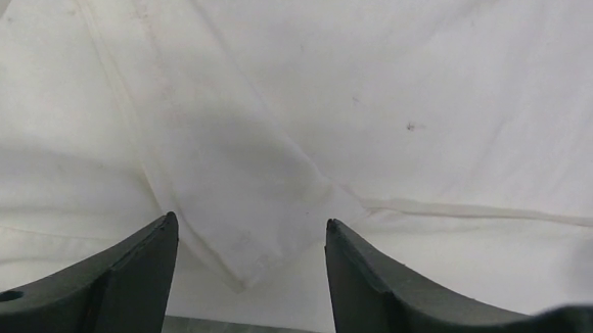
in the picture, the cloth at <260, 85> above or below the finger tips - Above.
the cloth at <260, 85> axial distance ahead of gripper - 3 inches.
